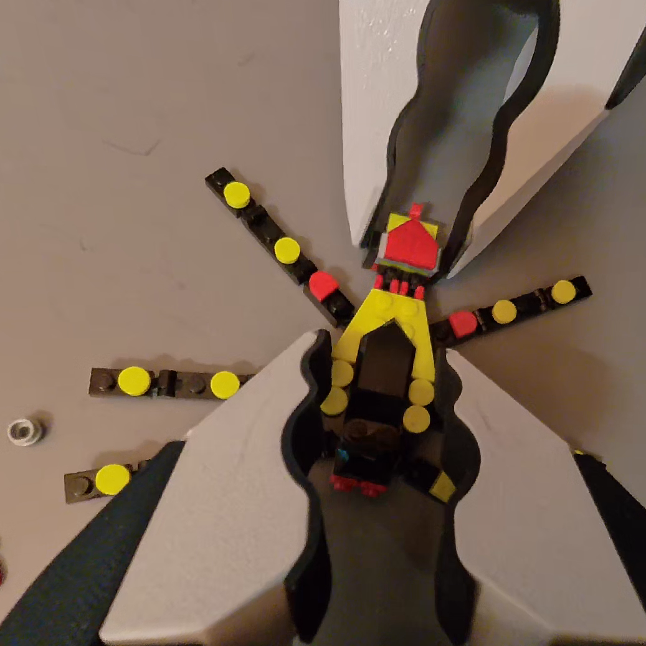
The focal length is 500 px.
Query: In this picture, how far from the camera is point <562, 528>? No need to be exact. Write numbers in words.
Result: Three inches.
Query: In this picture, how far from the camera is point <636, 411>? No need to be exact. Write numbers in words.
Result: Six inches.
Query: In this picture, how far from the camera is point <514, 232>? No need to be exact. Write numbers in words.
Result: Seven inches.
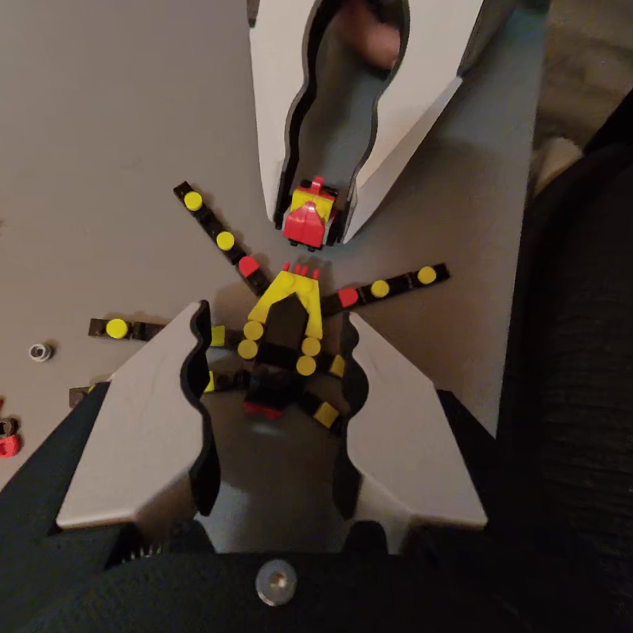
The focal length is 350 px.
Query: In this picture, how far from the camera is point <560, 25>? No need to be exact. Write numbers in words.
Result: Fifty-four inches.
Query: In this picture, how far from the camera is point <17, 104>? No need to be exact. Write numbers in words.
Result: Seven inches.
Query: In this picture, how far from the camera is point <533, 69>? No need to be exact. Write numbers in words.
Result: Nine inches.
